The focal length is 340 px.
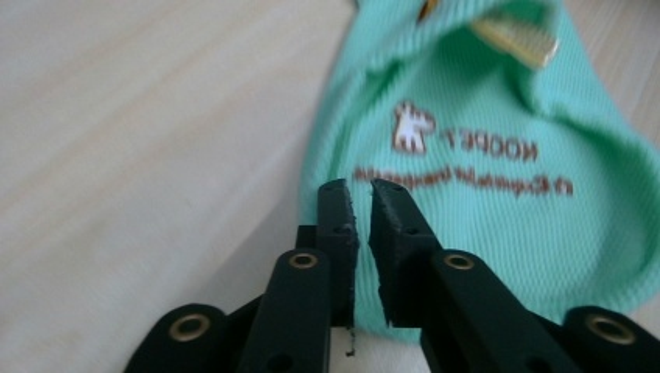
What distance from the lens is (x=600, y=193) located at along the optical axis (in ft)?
0.404

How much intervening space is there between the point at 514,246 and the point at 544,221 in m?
0.016

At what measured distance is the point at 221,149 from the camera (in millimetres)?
136

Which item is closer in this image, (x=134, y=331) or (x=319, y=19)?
(x=134, y=331)

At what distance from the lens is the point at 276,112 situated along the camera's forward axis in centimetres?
14.5

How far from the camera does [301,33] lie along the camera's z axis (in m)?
0.163

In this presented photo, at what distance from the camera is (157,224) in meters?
0.123

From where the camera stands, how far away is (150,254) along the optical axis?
0.389ft

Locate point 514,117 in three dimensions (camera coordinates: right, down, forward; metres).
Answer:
(0.075, -0.028, 0.136)

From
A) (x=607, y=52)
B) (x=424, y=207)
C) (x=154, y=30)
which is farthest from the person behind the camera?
(x=607, y=52)

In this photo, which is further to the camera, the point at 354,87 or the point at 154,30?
the point at 154,30

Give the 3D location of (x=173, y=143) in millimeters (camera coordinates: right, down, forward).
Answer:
(-63, -17, 135)

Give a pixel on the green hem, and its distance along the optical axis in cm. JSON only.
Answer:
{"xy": [498, 202], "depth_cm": 11.4}

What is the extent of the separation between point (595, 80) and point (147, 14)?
207mm

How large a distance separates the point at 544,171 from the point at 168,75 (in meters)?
0.156

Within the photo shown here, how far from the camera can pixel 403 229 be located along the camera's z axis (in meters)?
0.076

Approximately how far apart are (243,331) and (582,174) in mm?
132

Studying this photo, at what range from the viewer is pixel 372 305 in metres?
0.099
